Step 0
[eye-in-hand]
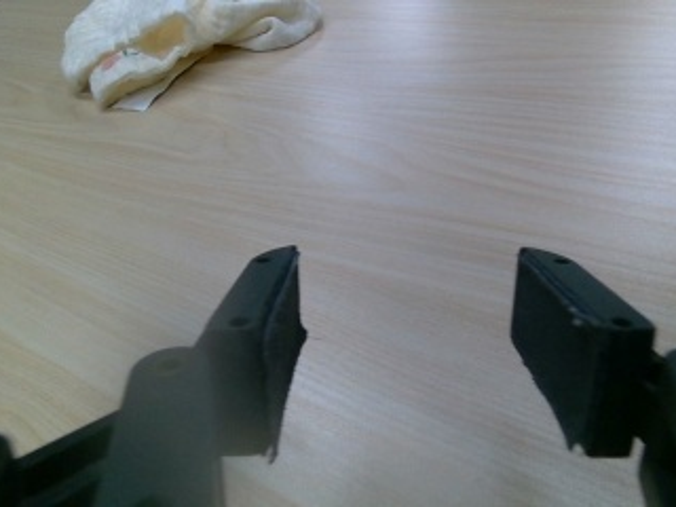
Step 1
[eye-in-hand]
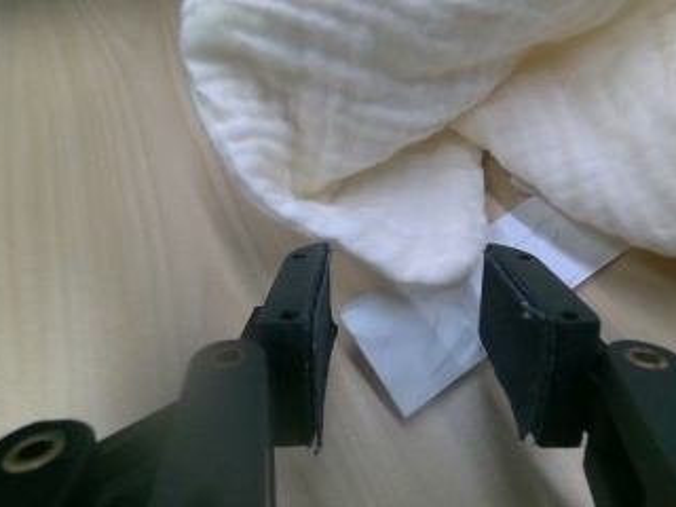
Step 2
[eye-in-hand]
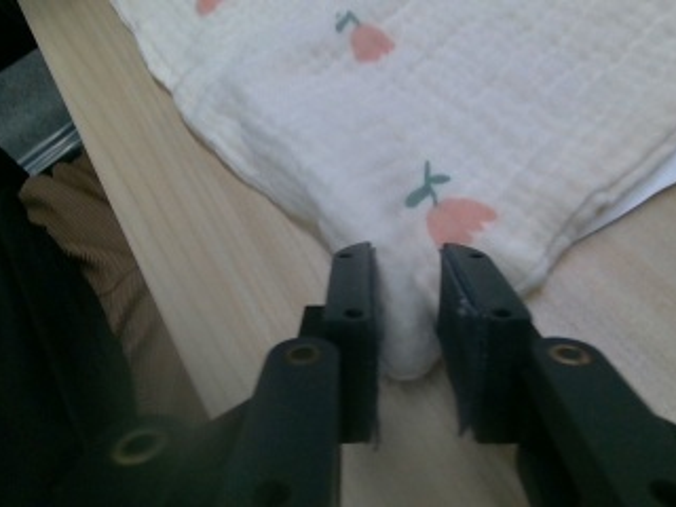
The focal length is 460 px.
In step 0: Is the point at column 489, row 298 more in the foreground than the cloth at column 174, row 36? yes
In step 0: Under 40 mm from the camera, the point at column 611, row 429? no
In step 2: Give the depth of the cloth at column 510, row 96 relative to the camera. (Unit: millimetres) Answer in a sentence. From the lens, the cloth at column 510, row 96 is about 134 mm away.
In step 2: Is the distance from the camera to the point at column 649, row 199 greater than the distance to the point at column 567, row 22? no
